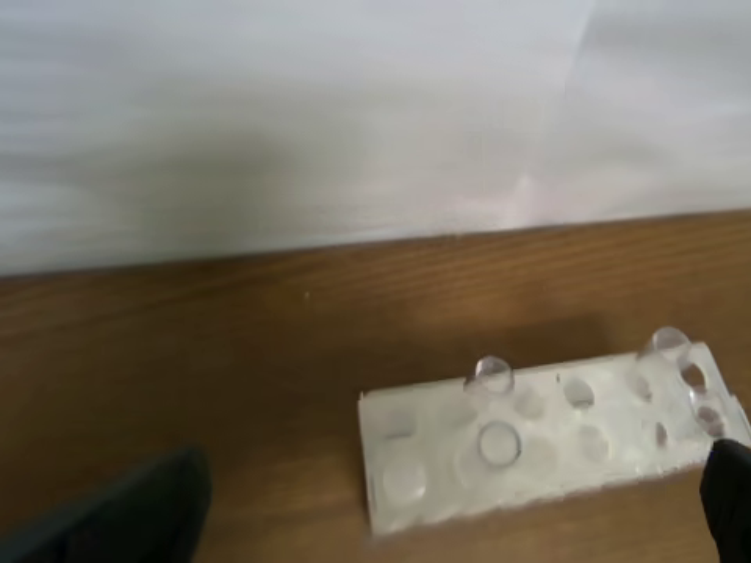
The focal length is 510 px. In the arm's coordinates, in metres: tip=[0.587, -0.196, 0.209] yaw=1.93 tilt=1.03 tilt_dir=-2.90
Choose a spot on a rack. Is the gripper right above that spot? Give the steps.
Rack: pixel (549, 443)
Spot straight below the gripper: (400, 546)
Gap right in the image ~ 0.060 m
Gap up in the image ~ 0.040 m
Image right, in the arm's axes = (cos(yaw), sin(yaw)) = (cos(1.93), sin(1.93)) = (-0.352, 0.936)
Image up, in the arm's axes = (-sin(yaw), cos(yaw)) = (-0.936, -0.352)
Move = gap right * image right + gap up * image up = 0.060 * (-0.352, 0.936) + 0.040 * (-0.936, -0.352) = (-0.059, 0.042) m
Goal = tip + move = (0.587, -0.196) + (-0.059, 0.042) = (0.528, -0.154) m
Length of the move = sqrt((-0.059)**2 + 0.042**2) = 0.072 m
Lined up (within 0.02 m)? 0.072 >= 0.02, so no
